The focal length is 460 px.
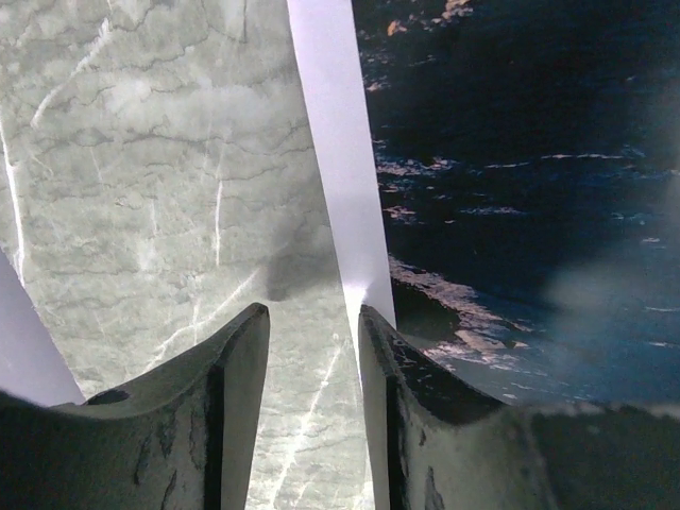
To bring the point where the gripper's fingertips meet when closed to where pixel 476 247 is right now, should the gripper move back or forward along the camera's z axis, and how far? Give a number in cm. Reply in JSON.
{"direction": "back", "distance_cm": 2.3}

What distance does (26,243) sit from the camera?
170 mm

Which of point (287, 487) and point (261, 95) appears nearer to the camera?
point (261, 95)

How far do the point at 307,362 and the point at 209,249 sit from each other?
0.181 ft

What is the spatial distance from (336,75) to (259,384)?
8.6 cm

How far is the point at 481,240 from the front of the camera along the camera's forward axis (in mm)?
125

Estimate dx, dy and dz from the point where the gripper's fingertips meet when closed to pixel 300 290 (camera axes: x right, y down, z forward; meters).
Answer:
(-0.004, -0.007, 0.003)

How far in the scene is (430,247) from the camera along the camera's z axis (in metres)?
0.13

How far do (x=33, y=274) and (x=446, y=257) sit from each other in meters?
0.16

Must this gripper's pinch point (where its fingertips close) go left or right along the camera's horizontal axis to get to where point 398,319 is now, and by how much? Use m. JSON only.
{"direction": "right", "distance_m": 0.028}

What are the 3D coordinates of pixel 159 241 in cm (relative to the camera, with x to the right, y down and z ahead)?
(-6.1, -0.4, 15.4)

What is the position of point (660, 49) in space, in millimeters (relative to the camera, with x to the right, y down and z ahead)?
(65, -41, 93)

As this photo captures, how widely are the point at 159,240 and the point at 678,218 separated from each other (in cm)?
14.8

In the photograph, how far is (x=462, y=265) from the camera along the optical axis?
0.428ft

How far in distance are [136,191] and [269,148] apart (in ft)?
0.16

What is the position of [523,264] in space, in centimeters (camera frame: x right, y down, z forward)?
(5.0, 0.2, 12.5)

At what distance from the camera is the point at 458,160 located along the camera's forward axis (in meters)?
0.12

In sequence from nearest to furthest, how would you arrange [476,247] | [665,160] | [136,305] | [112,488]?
[112,488] → [665,160] → [476,247] → [136,305]

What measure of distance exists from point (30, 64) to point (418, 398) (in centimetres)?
14.0

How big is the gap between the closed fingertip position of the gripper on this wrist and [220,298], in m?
0.04

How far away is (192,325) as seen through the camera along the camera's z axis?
17.3 cm

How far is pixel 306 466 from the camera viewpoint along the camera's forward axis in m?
0.21

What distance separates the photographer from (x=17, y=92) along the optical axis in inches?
5.34

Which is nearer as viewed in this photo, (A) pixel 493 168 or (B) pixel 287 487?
(A) pixel 493 168

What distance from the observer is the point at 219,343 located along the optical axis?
105 mm

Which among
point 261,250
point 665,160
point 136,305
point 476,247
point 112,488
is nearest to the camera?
point 112,488

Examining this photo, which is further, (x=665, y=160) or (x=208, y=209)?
(x=208, y=209)
